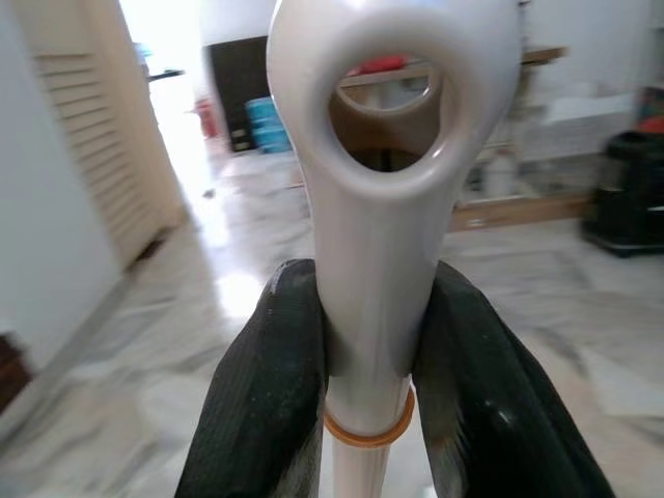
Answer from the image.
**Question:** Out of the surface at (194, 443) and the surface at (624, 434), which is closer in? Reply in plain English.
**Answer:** The surface at (194, 443).

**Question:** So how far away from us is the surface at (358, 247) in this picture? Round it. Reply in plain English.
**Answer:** Depth: 6 cm.

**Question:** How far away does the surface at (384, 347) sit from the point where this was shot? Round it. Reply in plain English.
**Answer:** Somewhere near 8 cm.

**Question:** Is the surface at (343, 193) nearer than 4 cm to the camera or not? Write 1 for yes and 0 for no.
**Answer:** 0

